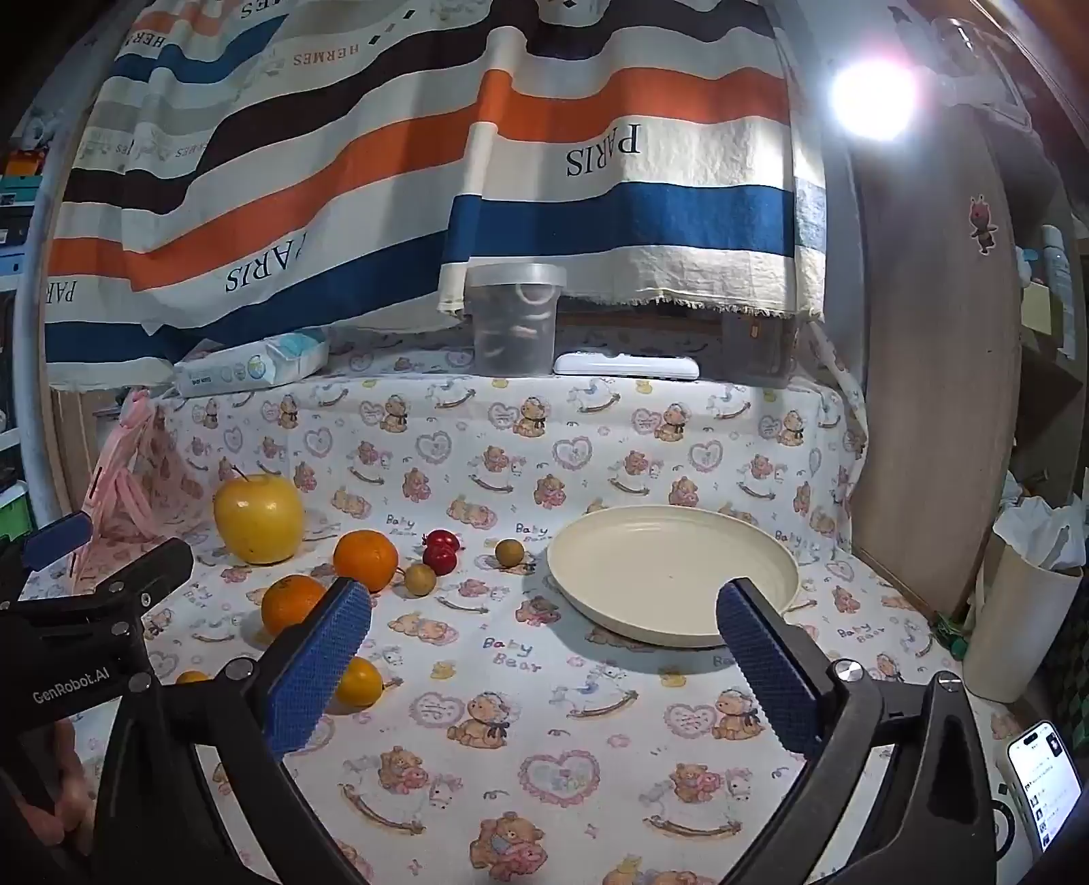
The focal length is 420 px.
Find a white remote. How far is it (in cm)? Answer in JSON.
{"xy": [569, 363], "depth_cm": 39.5}
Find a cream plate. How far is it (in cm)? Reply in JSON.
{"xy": [644, 572], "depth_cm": 31.2}
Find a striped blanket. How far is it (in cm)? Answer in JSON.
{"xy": [281, 164], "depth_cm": 32.5}
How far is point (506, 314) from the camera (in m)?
0.367
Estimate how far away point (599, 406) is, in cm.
37.8
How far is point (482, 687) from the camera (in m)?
0.205
